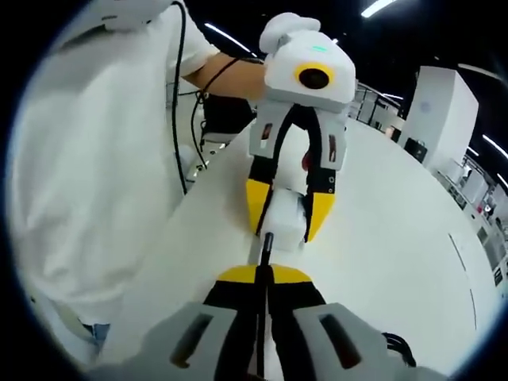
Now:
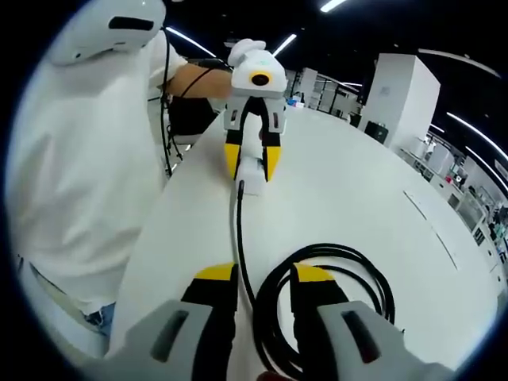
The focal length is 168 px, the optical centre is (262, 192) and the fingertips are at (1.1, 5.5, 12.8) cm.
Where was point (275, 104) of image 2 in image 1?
[333, 121]
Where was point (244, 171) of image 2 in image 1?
[275, 219]
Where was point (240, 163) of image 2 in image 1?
[270, 206]
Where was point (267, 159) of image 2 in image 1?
[311, 210]
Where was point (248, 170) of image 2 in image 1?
[282, 217]
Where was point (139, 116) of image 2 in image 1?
[146, 116]
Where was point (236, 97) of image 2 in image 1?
[272, 102]
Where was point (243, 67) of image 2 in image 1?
[284, 55]
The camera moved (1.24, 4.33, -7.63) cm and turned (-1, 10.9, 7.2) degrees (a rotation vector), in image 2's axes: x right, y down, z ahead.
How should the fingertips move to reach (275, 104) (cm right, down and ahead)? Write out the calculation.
In image 1: (333, 121)
Lens distortion: too large to triangulate
Depth ≈ 22.1 cm
Right of the camera ≈ 2.0 cm
Down from the camera ≈ -12.8 cm
Offset = (right, down, depth) - fingertips = (2.0, -12.8, 22.1) - (1.1, 5.5, 12.8) = (0.9, -18.3, 9.3) cm
Would the fingertips close on that exact spot? no
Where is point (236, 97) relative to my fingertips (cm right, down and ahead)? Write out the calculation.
In image 1: (272, 102)
Lens distortion: too large to triangulate
Depth ≈ 20.9 cm
Right of the camera ≈ -3.6 cm
Down from the camera ≈ -13.5 cm
Offset = (right, down, depth) - fingertips = (-3.6, -13.5, 20.9) - (1.1, 5.5, 12.8) = (-4.7, -19.0, 8.1) cm
Would the fingertips close on that exact spot? no
